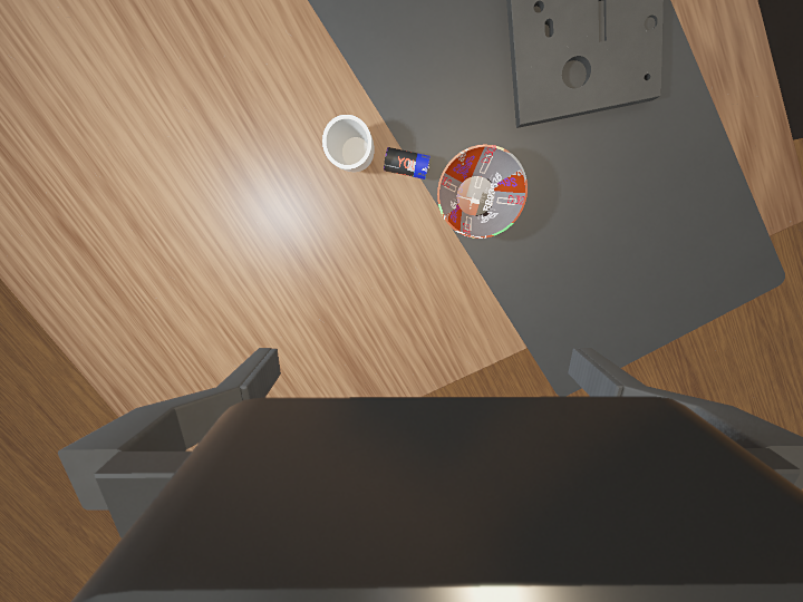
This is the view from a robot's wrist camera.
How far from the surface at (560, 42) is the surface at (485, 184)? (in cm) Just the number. 15.3
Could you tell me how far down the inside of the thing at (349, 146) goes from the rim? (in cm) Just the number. 4.8
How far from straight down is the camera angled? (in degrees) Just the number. 15
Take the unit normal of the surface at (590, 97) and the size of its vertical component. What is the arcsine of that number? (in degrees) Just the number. 90
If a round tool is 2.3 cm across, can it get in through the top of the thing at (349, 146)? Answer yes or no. Yes.
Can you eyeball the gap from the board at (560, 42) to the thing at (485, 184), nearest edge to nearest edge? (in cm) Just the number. 4.7
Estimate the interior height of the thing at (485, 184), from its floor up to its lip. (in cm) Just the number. 3.8
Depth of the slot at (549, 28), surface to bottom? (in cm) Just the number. 1.0
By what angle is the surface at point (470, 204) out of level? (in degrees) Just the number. 0
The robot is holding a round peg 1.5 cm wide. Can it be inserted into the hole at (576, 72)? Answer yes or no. Yes.
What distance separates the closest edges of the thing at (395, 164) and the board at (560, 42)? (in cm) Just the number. 10.4
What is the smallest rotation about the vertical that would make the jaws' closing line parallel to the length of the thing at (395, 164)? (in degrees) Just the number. 11
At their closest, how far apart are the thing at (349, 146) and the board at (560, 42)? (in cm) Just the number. 16.4
